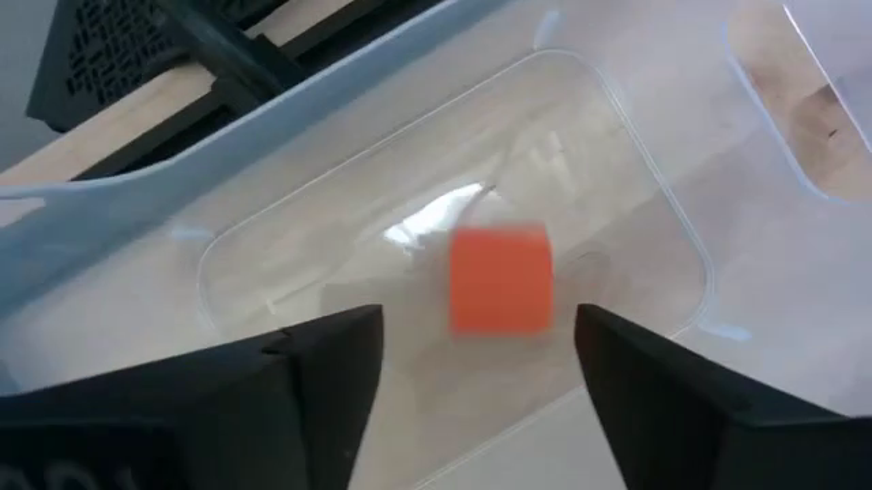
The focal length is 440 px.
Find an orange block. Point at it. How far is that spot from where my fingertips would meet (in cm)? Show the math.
Where the fingertips would meet: pixel (481, 326), depth ≈ 11.0 cm
Orange block: pixel (500, 278), depth ≈ 15.1 cm
Ahead = object depth - fingertip depth = 15.1 - 11.0 = 4.1 cm
Right of the fingertips ≈ 1.0 cm
Down from the fingertips ≈ -0.9 cm
Straight-line distance = sqrt(ahead^2 + right^2 + down^2) = sqrt(4.1^2 + 1.0^2 + (-0.9)^2) = 4.3 cm
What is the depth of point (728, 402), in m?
0.060
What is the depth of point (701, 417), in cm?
6.2
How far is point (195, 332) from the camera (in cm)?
16.4
